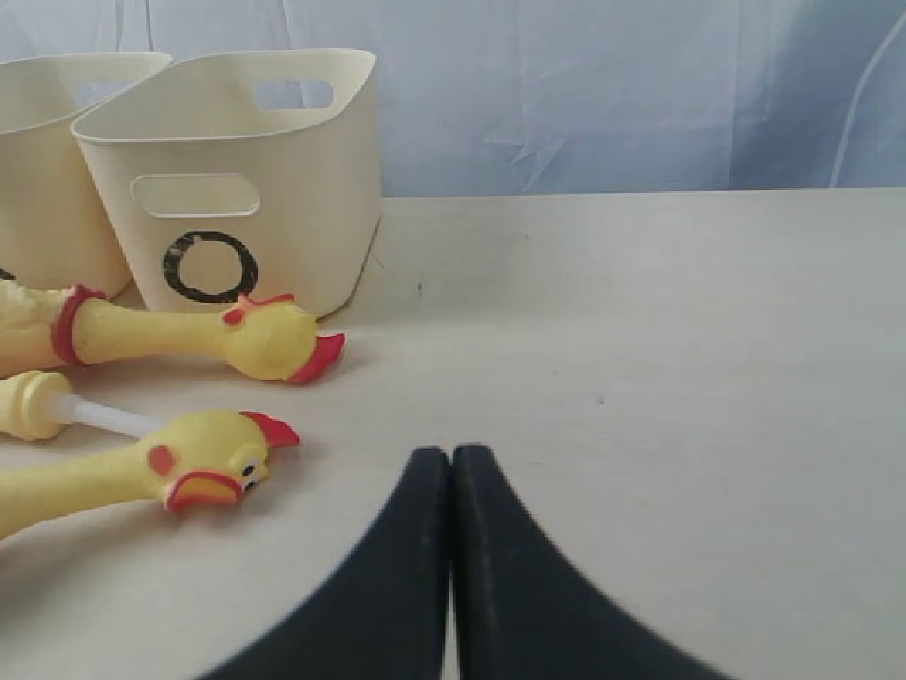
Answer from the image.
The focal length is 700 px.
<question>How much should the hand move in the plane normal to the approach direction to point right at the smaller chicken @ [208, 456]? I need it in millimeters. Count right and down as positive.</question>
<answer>-115, 113</answer>
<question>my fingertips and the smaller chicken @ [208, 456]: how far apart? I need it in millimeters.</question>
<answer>253</answer>
